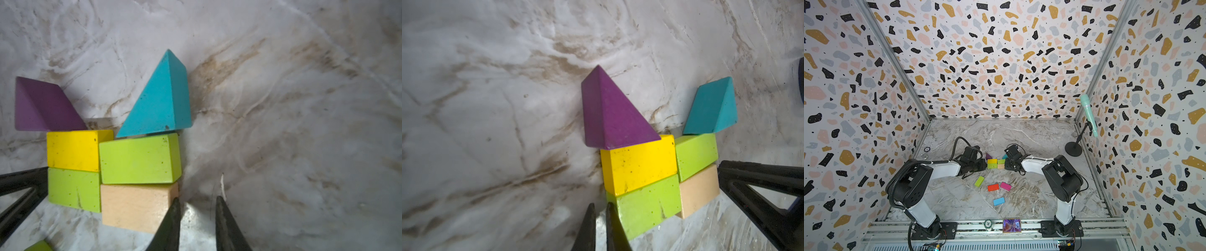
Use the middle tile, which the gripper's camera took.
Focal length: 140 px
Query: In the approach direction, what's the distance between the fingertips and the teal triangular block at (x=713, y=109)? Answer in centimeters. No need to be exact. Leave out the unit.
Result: 6
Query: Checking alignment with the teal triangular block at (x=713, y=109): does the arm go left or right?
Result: right
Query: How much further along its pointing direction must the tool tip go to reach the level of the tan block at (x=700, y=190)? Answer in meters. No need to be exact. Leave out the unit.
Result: 0.03
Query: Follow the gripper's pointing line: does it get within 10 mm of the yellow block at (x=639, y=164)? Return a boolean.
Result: False
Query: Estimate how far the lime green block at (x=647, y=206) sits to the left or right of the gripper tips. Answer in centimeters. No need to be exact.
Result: right: 3
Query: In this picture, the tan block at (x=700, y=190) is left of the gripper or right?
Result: right
